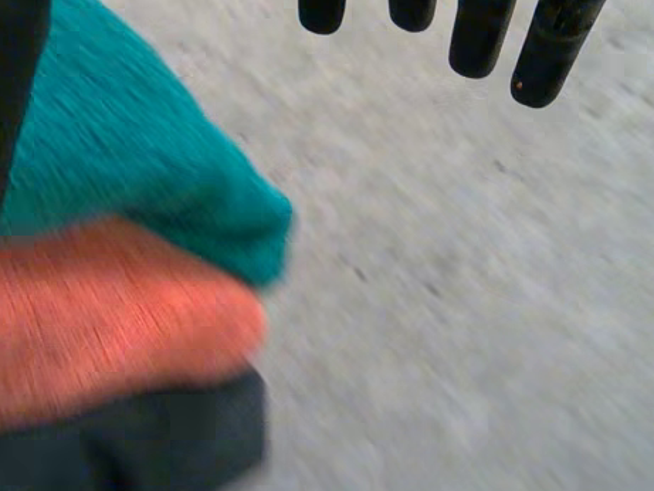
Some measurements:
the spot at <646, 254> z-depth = 56.7 centimeters
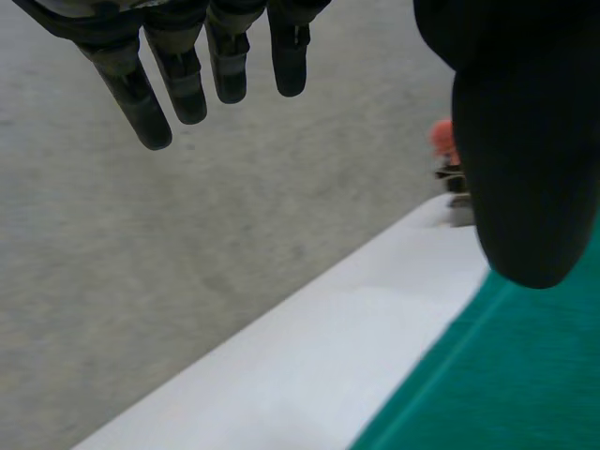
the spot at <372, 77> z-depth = 91.5 centimeters
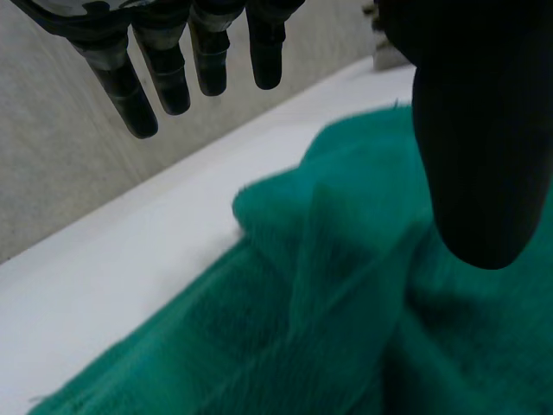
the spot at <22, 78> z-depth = 49.9 centimeters
